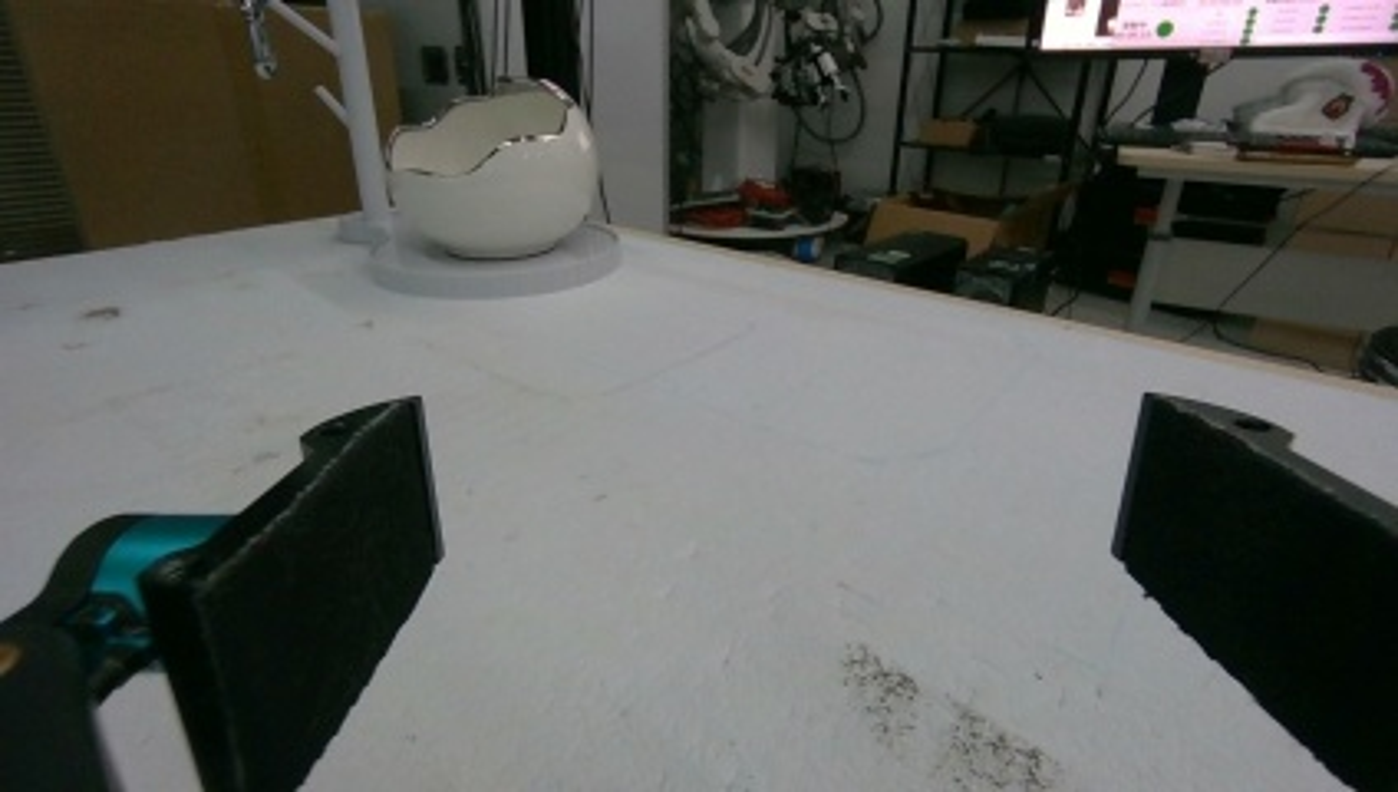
width of the eggshell bowl (cm) = 12.0
